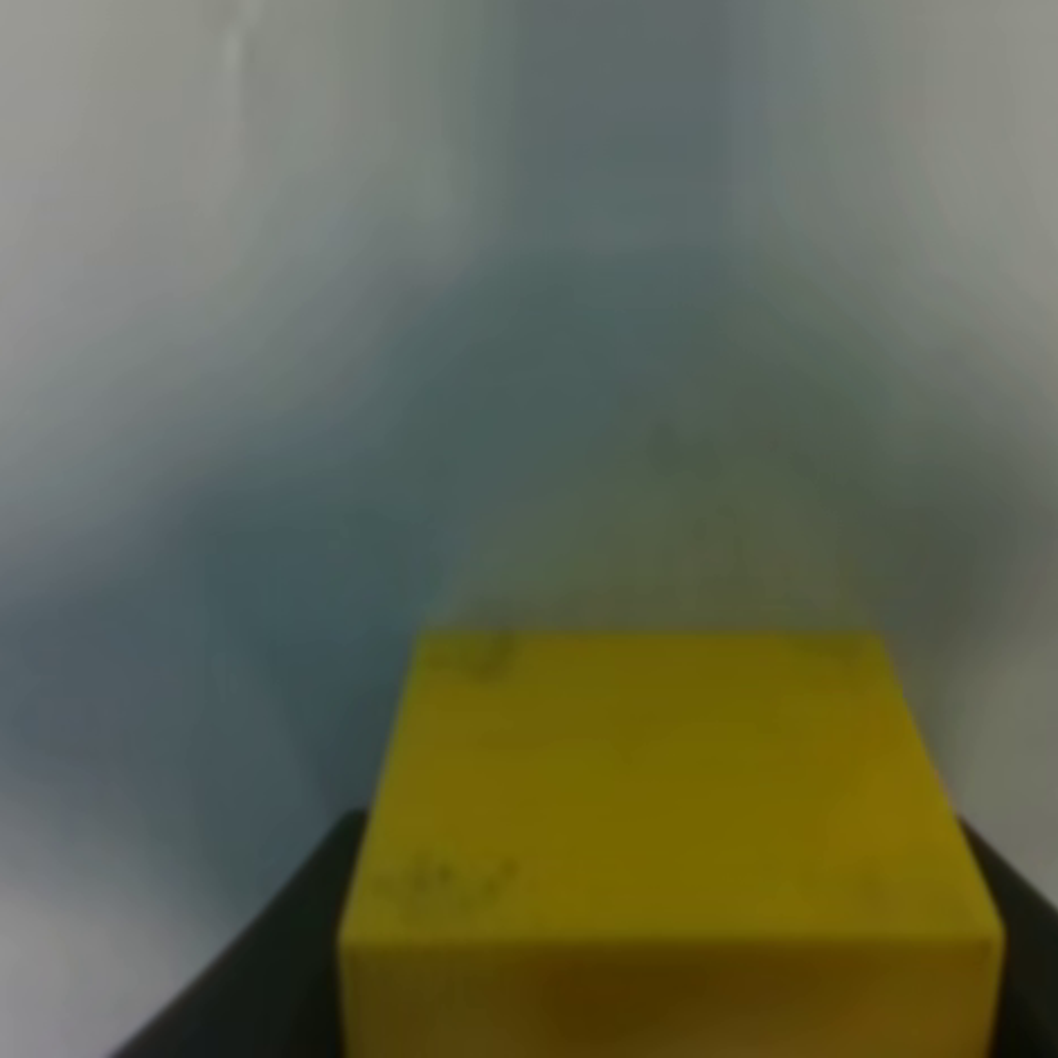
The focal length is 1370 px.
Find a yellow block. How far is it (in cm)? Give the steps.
Location: (651, 845)
Edges: (365, 845), (964, 845)
Size in pixels = 964 − 365 = 599 px
True size ≈ 4.3 cm
Depth = focal length × true size ÷ size in pixels = 1370 × 4.3 ÷ 599 = 9.8 cm
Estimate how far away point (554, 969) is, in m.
0.09
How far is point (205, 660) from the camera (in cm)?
12.8
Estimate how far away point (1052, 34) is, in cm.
10.6
